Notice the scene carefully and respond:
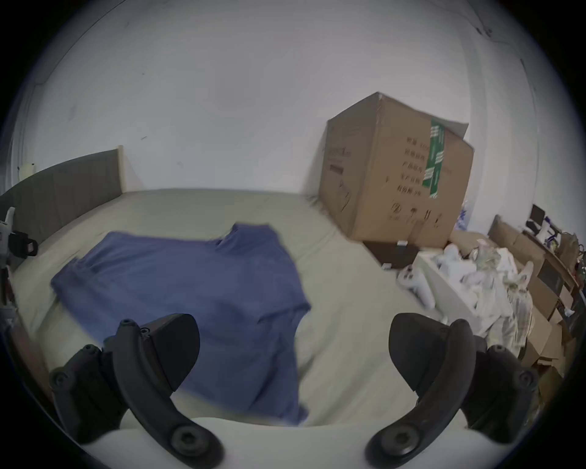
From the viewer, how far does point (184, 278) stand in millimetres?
310

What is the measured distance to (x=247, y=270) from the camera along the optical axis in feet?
1.175

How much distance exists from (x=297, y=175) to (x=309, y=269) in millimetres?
798

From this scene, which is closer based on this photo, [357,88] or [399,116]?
[399,116]

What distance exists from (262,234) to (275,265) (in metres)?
0.120

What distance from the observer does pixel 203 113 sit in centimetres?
82.0

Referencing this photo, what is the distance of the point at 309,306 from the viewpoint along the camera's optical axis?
29.3 cm

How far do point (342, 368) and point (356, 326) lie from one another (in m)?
0.085

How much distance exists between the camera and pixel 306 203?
35.42 inches

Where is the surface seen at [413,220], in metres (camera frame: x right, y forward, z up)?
(0.450, 0.546, 0.052)

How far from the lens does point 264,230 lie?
485 millimetres

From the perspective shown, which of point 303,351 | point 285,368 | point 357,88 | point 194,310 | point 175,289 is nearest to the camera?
point 285,368

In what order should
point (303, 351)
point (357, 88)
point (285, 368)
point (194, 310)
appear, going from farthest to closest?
point (357, 88) > point (194, 310) > point (303, 351) > point (285, 368)

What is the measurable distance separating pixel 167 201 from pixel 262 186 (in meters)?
0.581

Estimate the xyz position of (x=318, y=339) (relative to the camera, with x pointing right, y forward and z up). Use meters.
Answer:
(0.040, 0.238, -0.163)

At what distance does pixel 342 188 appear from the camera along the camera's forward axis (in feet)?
2.229

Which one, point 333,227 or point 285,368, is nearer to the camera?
point 285,368

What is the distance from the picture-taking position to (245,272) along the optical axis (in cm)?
35.2

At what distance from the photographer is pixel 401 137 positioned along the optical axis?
41.5 centimetres

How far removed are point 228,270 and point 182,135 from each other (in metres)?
1.058

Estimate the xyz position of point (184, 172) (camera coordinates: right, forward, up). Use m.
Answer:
(-0.734, 0.976, 0.417)

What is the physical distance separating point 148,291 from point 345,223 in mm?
626

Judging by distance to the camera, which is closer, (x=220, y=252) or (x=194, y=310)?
(x=194, y=310)
